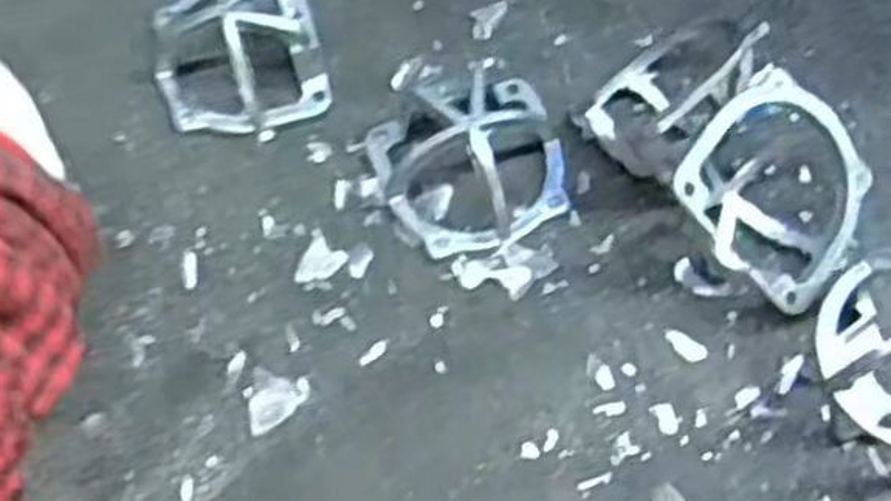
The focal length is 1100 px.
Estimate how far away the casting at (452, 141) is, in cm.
49.0
